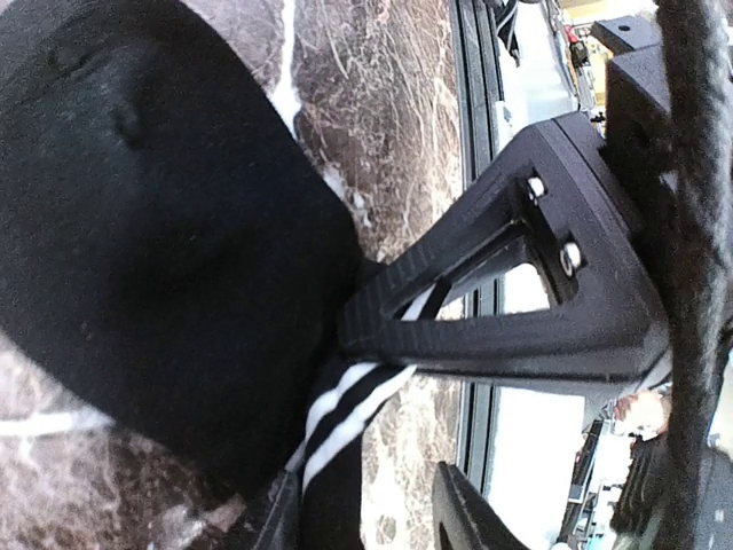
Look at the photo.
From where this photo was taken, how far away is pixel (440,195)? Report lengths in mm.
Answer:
About 166 millimeters
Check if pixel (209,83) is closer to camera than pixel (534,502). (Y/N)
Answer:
Y
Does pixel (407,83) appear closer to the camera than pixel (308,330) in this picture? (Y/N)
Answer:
N
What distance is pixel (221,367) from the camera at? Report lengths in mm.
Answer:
About 82 millimeters
